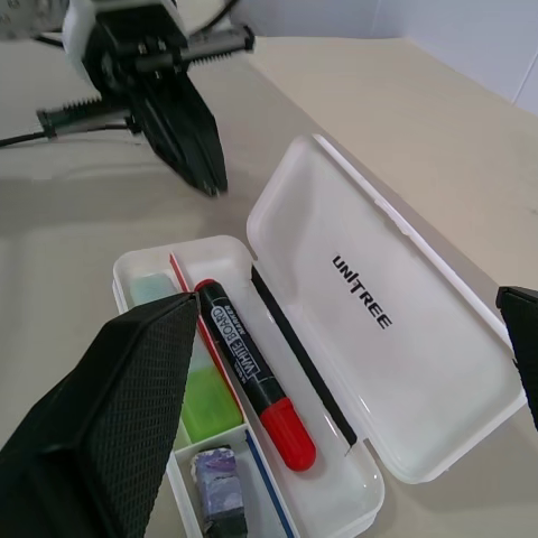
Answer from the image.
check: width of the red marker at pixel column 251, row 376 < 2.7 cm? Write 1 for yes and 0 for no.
1
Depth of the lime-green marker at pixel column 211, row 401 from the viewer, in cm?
20.6 cm.
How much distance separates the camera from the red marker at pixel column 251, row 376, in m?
0.224 m.
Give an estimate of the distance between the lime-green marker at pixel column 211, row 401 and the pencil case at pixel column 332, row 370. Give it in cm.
6.5 cm.
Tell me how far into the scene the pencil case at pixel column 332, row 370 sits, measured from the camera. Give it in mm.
235 mm.
